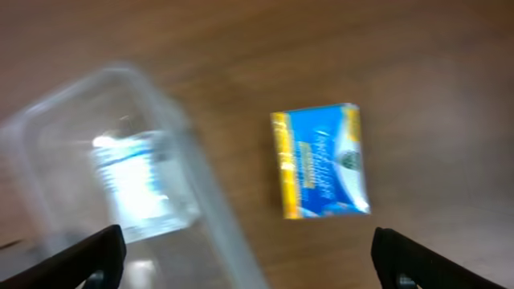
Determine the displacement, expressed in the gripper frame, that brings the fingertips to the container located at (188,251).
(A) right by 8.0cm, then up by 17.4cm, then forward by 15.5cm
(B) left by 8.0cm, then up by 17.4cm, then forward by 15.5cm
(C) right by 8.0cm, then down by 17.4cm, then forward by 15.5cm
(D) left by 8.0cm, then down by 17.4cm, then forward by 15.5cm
D
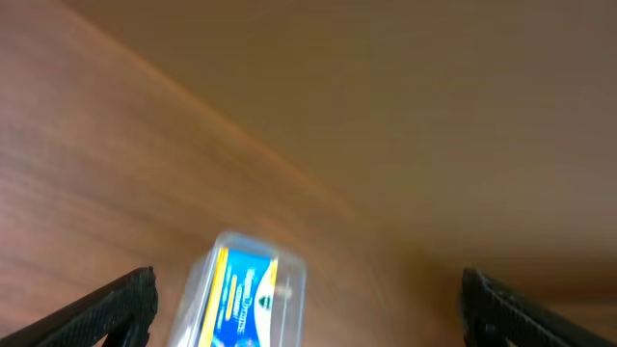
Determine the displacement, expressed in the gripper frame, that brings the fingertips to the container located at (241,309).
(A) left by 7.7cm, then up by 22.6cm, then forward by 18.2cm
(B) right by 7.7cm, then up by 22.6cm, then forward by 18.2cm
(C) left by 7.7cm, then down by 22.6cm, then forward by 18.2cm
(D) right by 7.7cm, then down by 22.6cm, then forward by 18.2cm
C
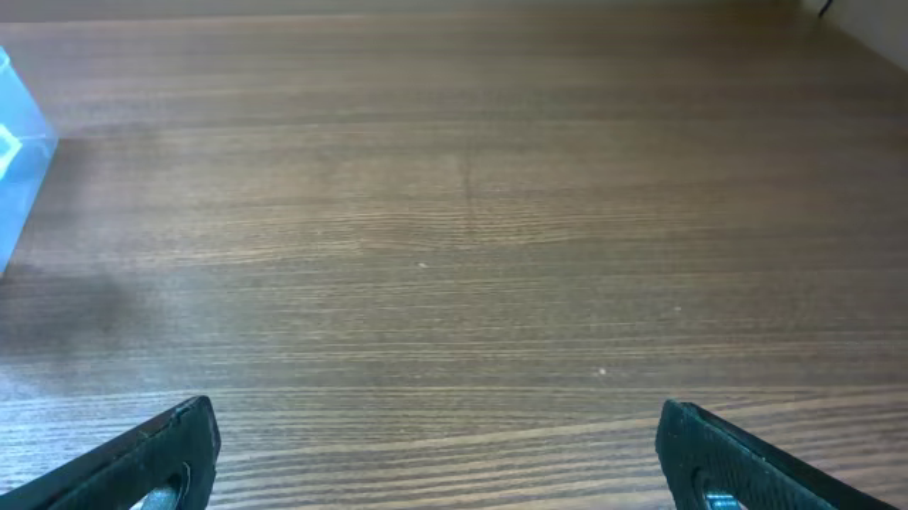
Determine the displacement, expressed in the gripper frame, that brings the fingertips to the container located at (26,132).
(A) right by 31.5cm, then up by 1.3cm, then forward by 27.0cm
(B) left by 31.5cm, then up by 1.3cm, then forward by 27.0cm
B
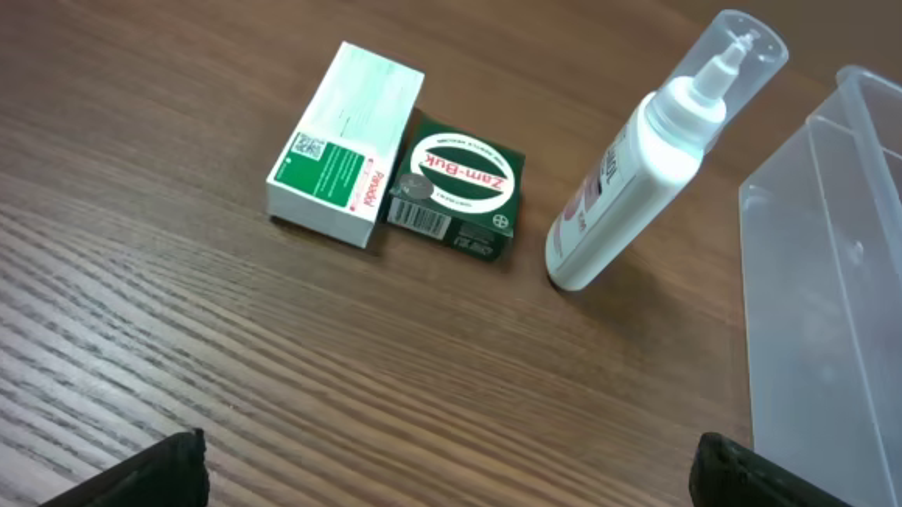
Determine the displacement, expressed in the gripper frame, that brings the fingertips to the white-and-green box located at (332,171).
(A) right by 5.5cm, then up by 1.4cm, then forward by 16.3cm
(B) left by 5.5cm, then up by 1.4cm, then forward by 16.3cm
B
